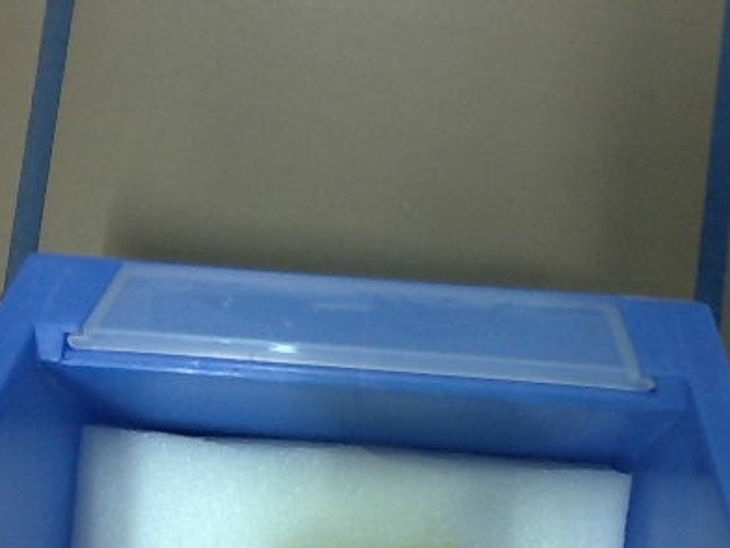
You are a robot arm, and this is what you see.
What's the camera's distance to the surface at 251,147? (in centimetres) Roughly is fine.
29 centimetres

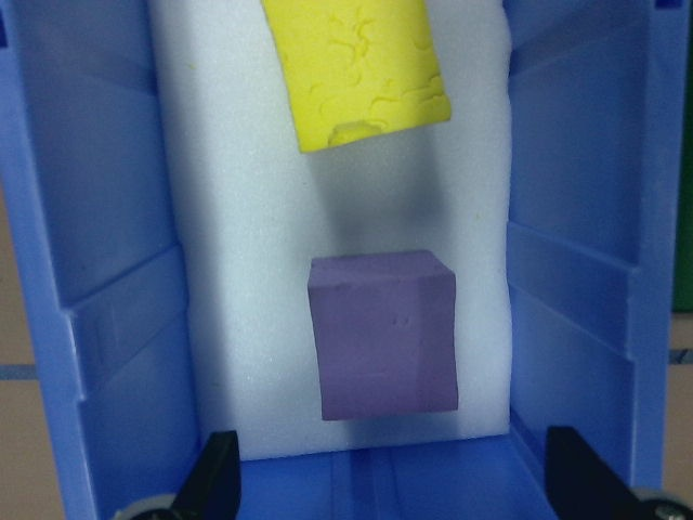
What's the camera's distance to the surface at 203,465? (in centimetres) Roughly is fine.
12 centimetres

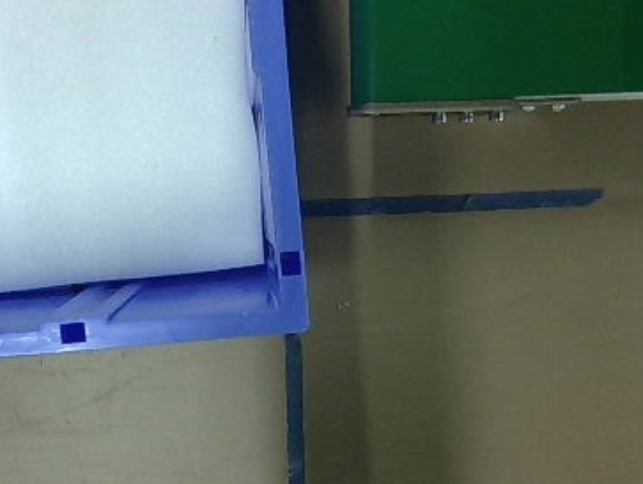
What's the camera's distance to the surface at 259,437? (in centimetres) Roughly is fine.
41 centimetres

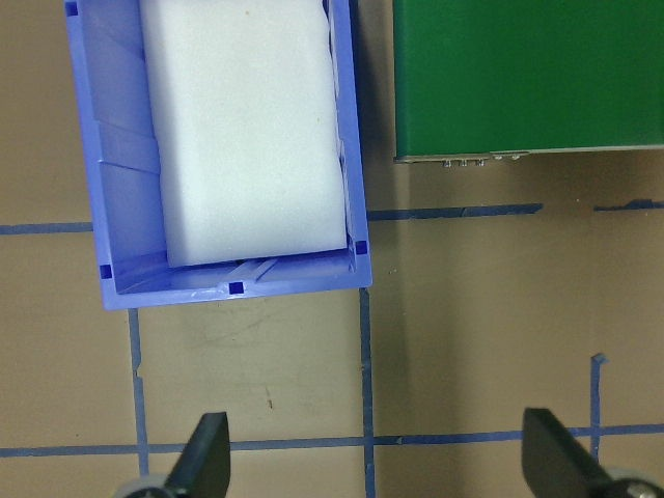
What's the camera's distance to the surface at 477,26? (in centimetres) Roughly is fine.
32 centimetres

